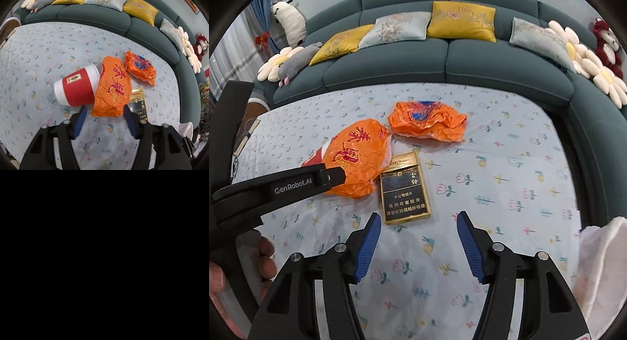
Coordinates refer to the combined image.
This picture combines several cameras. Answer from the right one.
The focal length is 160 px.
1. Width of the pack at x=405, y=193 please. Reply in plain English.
About 55 millimetres, judging by the image.
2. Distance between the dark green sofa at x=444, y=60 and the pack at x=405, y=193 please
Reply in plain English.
About 672 millimetres.
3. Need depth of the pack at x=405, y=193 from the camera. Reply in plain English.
That's 193 millimetres.
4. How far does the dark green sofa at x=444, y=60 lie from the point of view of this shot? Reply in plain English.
580 millimetres, roughly.
